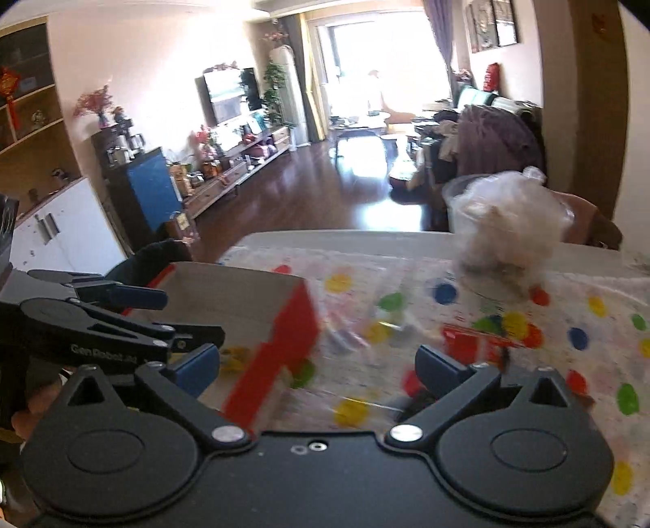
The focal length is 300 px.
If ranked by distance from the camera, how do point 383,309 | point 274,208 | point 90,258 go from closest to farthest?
point 383,309
point 90,258
point 274,208

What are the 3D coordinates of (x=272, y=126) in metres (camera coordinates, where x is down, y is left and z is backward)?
(-2.276, 0.709, -4.135)

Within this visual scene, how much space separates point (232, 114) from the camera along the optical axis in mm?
3347

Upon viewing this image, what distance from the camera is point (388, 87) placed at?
3801mm

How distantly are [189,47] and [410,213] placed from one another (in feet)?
9.712

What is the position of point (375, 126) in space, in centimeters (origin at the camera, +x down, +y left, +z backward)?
(-172.1, -63.9, -313.3)

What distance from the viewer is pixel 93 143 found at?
68.12 inches

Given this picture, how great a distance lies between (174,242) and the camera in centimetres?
79.7

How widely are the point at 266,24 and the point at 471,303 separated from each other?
5130mm

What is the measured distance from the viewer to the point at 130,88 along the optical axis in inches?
74.39

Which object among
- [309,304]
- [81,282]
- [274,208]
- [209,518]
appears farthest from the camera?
[274,208]

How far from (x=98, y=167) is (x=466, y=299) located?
8.472ft

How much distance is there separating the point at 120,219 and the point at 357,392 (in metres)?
2.499

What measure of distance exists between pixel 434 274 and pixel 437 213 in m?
1.644

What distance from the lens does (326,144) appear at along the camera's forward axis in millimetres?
4456

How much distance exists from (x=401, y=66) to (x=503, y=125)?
120.17 inches

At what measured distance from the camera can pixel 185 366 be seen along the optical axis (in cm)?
9.5

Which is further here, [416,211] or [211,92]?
[211,92]

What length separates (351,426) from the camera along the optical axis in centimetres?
32.9

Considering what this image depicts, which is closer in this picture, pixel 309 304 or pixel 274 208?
pixel 309 304

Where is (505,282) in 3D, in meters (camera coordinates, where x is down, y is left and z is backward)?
(0.009, -0.322, -0.455)

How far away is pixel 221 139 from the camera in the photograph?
10.375ft

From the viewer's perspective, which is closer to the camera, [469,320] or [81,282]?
[81,282]
